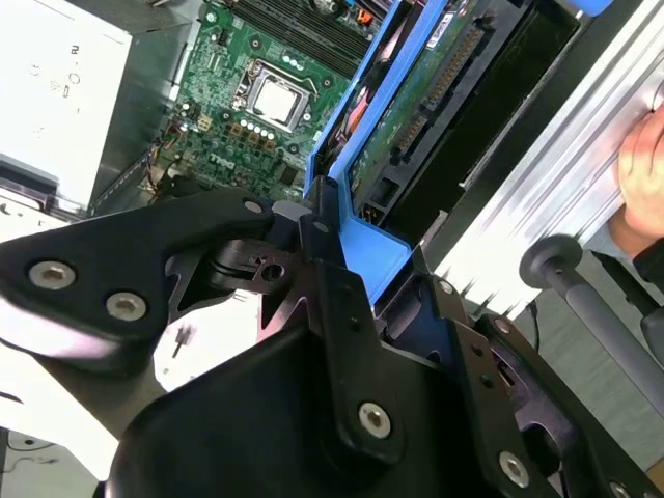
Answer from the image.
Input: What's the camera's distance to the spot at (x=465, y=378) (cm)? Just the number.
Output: 8.5
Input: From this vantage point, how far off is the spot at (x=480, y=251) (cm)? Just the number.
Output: 52.9
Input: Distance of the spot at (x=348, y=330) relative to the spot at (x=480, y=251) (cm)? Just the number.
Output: 48.7
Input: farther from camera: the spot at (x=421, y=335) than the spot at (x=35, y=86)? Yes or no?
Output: No
